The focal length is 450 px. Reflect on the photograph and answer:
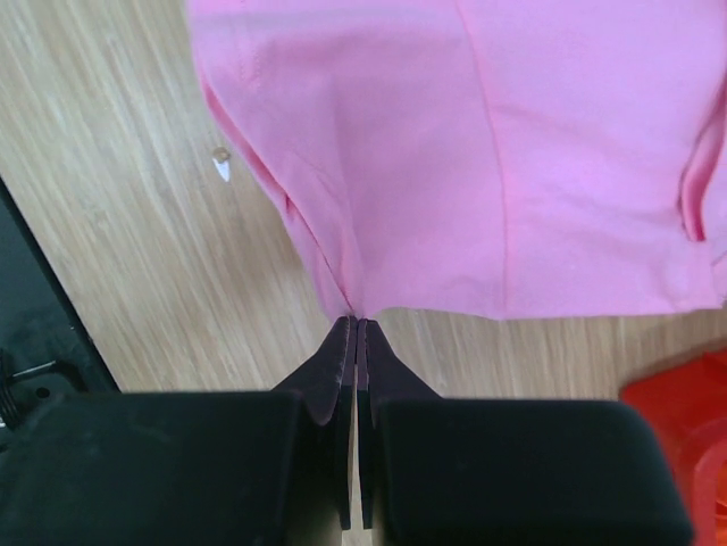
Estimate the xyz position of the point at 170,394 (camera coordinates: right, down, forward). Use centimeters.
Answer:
(-1.5, 0.9, 3.4)

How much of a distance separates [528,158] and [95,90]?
21.1 cm

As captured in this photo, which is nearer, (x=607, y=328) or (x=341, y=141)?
(x=341, y=141)

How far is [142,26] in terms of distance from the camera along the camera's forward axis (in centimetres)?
19.0

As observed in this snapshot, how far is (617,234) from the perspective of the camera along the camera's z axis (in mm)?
254

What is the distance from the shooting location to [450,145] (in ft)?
0.75

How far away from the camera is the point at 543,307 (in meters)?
0.26

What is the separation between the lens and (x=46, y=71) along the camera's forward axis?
0.19 metres

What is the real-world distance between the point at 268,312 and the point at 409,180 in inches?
4.04

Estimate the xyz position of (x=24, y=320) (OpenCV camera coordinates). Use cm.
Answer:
(-16.9, 2.4, 21.8)

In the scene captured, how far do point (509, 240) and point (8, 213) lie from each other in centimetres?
24.9

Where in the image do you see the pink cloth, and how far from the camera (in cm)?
[477,158], 23.2 cm

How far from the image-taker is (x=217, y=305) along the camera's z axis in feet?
0.77

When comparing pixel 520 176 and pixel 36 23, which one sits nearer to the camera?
pixel 36 23

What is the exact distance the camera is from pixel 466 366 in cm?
27.4

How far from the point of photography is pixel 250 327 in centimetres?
24.2

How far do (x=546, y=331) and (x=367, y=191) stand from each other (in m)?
0.15

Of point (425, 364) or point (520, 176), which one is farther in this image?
point (425, 364)
